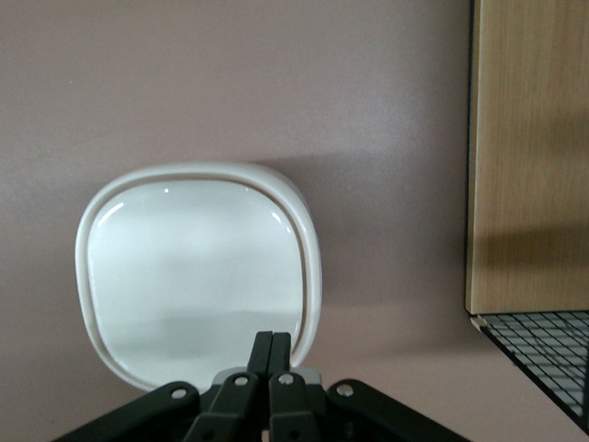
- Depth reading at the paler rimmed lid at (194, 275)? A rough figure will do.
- 19 centimetres from the camera.
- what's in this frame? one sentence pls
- A glossy white rounded-square dish or lid sits on a mauve-brown surface, with a black gripper at the bottom edge and a light wood piece and black wire mesh on the right.
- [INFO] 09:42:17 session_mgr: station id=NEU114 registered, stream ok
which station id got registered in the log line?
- NEU114
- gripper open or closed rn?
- Looks closed
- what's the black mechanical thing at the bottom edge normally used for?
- It's used for grasping and picking up objects.
